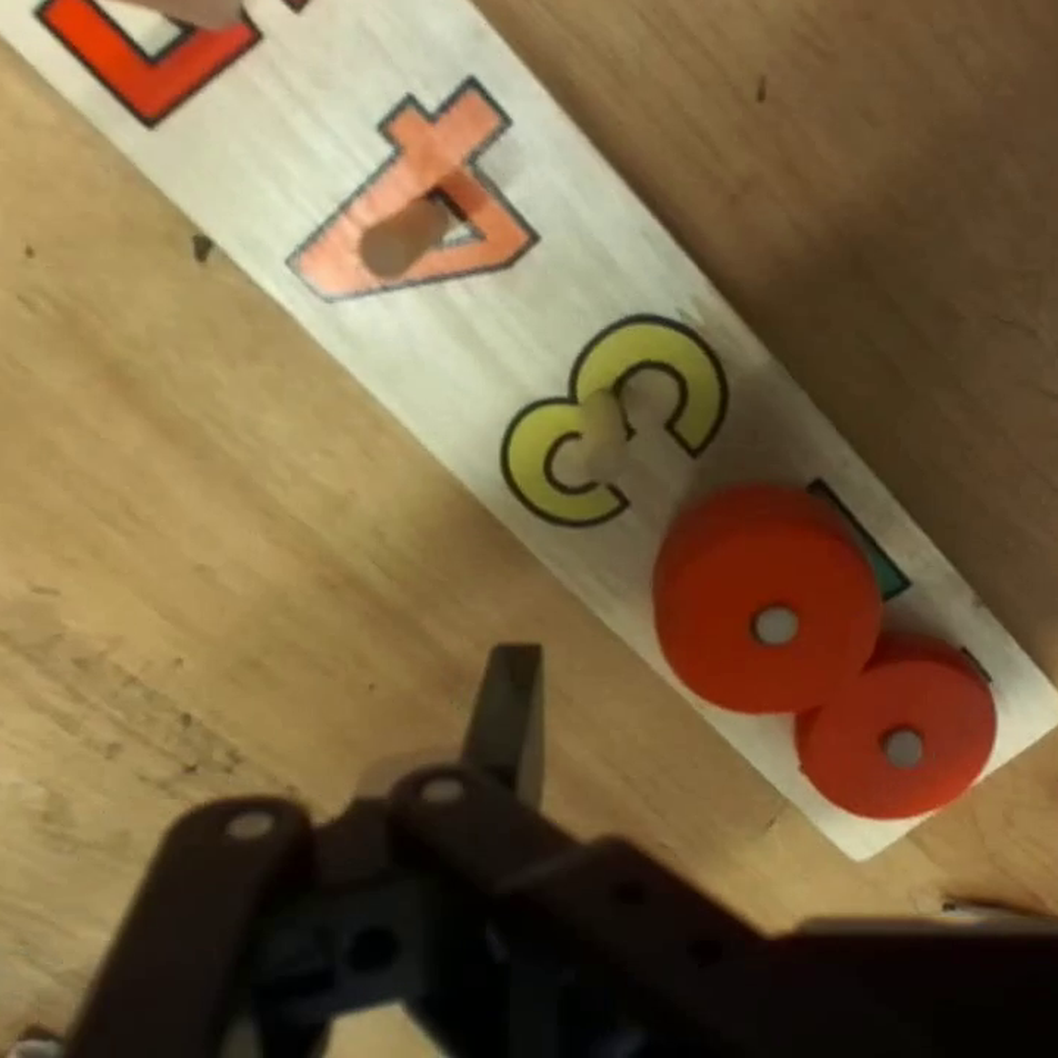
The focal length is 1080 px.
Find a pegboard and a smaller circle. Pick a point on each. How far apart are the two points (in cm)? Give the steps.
Pegboard: at (466, 346), depth ≈ 18.0 cm
Smaller circle: at (900, 735), depth ≈ 19.0 cm
Offset in the image plane ≈ 10.0 cm
Depth offset = 19.0 - 18.0 = 1.0 cm
Total distance = sqrt(offset in the image plane^2 + depth offset^2) = sqrt(10.0^2 + 1.0^2) = 10.0 cm
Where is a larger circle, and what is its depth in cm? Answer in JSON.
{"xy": [767, 603], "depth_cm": 16.7}
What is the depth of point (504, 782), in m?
0.124
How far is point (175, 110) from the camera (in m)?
0.162
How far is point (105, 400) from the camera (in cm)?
18.6
